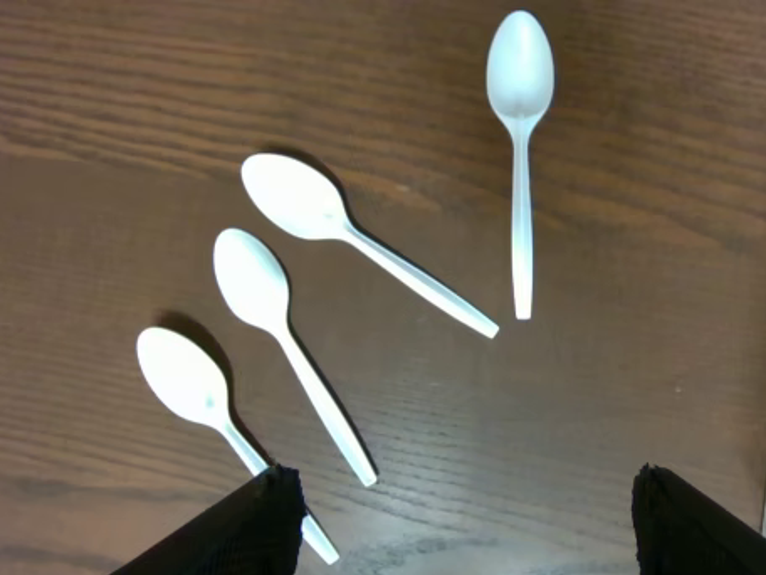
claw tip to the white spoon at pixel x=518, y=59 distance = 10 inches
